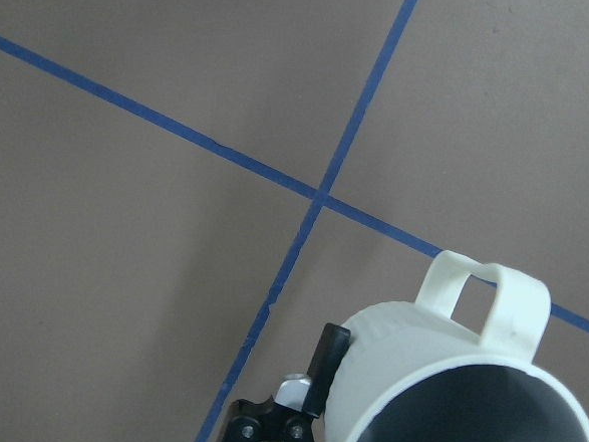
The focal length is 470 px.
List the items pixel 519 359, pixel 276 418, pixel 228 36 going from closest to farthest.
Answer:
pixel 519 359 → pixel 276 418 → pixel 228 36

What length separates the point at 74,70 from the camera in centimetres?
38.8

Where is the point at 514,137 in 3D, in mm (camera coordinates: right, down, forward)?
(184, -70, 389)

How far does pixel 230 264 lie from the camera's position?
398 mm

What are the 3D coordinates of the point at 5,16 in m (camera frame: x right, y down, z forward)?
(-0.236, -0.167, 0.385)

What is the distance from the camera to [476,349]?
178 millimetres

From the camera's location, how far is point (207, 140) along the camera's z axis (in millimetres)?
391

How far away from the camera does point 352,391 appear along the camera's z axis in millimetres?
181

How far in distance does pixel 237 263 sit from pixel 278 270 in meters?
0.035

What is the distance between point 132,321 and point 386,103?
28.3 centimetres

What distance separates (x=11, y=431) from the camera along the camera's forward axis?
0.410 meters

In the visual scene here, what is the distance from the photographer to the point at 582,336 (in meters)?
0.400

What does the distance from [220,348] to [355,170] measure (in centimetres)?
19.1

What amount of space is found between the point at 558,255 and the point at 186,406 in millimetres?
347

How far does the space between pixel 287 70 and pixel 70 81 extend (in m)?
0.179

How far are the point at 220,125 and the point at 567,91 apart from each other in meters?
0.291

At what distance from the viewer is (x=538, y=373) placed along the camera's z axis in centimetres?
17.6

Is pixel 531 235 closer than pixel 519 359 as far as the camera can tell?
No

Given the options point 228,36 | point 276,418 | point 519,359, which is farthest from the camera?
point 228,36

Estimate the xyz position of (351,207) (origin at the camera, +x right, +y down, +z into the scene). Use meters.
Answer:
(0.048, -0.011, 0.394)

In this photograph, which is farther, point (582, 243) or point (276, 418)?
point (582, 243)

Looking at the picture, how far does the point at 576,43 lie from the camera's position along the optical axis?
1.256ft
